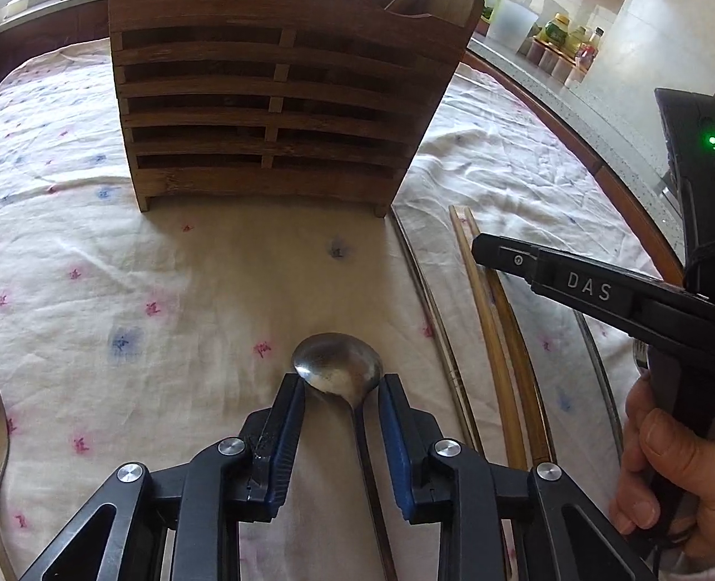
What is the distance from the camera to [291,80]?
0.12m

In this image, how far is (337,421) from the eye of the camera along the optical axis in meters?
0.12

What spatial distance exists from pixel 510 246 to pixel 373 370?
0.334 feet

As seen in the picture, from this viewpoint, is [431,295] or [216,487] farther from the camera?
[431,295]

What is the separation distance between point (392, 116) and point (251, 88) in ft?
0.21

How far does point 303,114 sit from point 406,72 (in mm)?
48

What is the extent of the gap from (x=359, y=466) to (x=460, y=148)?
0.27 meters

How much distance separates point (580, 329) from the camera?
0.638 feet

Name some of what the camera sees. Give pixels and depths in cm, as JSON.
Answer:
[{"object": "wooden holder", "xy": [276, 99], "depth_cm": 12.4}, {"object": "metal chopstick", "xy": [432, 322], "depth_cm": 16.1}, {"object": "spoon", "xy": [339, 369], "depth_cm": 12.8}, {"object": "tablecloth", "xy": [131, 277], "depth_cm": 12.7}]

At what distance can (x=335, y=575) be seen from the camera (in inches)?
3.43

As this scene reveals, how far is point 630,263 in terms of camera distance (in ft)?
0.92

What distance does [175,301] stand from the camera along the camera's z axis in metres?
0.13

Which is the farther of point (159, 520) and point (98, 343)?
point (98, 343)

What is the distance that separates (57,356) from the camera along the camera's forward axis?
9.7 centimetres

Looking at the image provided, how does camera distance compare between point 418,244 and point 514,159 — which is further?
point 514,159

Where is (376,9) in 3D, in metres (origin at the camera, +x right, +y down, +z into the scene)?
(0.009, -0.106, 0.097)

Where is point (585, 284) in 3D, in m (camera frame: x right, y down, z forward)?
(0.081, -0.002, 0.102)

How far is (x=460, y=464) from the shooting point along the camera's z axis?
74 millimetres
